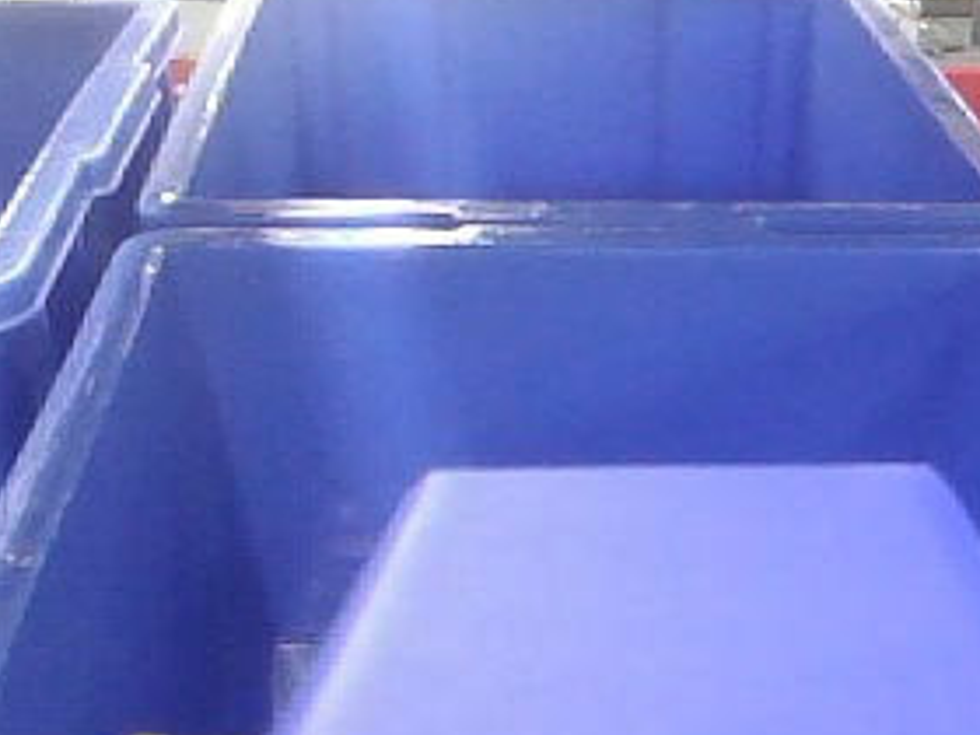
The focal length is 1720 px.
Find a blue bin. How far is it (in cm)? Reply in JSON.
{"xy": [421, 82], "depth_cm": 105.2}
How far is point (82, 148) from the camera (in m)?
0.607
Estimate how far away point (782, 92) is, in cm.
106.9
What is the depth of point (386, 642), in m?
0.097
